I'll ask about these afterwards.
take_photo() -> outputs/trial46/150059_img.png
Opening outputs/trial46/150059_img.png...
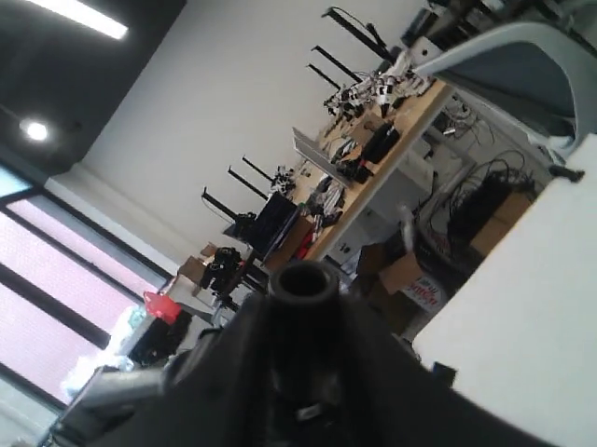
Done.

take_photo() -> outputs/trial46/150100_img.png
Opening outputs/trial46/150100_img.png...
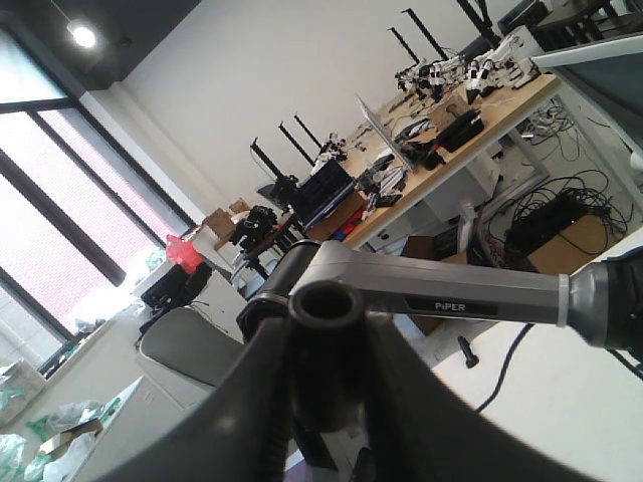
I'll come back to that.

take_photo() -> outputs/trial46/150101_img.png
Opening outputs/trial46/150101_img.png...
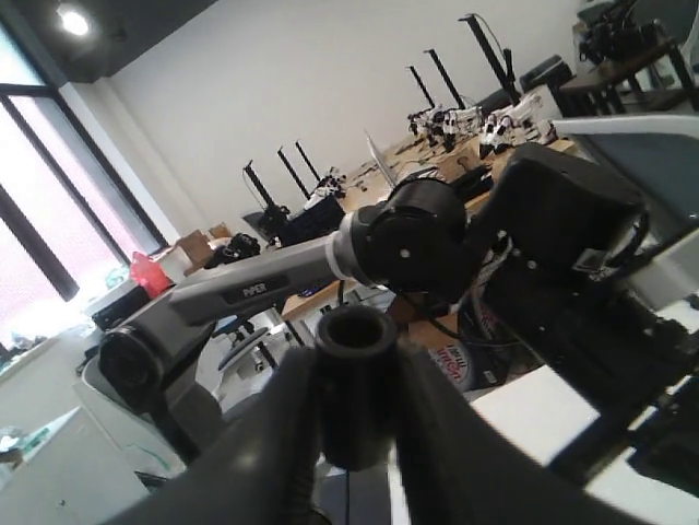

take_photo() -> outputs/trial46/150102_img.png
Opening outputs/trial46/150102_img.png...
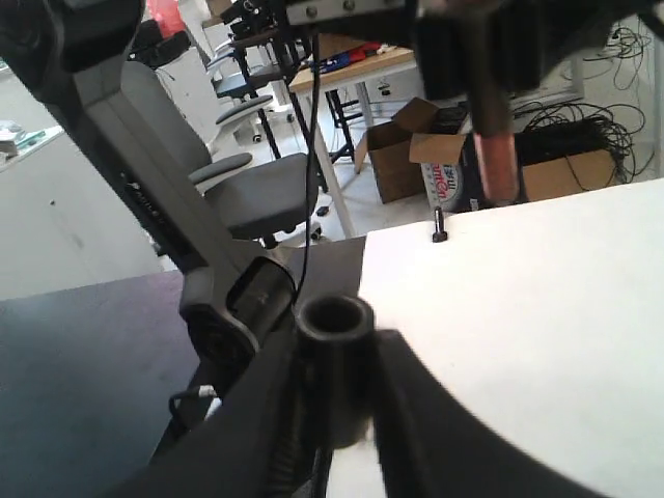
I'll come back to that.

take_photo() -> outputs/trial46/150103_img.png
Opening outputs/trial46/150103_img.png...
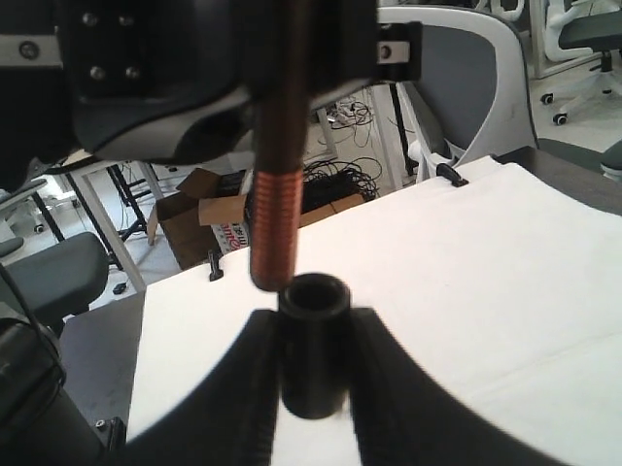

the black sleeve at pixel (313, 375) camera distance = 0.4 ft
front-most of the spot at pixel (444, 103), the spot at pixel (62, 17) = the spot at pixel (62, 17)
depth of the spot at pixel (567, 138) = 7.9 ft
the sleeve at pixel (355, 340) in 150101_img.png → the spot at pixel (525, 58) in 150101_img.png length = 17.9 ft
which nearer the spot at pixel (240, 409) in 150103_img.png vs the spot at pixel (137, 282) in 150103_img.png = the spot at pixel (240, 409) in 150103_img.png
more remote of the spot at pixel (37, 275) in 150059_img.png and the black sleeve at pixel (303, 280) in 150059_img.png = the spot at pixel (37, 275) in 150059_img.png
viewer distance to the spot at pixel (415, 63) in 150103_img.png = 0.5 ft
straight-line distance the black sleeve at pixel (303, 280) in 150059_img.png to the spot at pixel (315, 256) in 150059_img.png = 6.1 ft
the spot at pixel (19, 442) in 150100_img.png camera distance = 6.8 ft
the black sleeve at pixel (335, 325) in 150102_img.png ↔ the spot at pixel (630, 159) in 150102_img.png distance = 7.4 ft
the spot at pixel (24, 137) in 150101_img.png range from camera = 14.4 ft
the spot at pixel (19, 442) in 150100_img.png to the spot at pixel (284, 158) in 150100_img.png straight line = 12.8 ft
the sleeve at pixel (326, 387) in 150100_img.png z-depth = 0.4 ft
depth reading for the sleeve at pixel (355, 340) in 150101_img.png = 0.4 ft
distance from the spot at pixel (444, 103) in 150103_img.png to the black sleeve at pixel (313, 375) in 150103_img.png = 3.7 ft
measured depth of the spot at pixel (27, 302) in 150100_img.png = 10.5 ft
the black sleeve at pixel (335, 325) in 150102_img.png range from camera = 0.4 ft
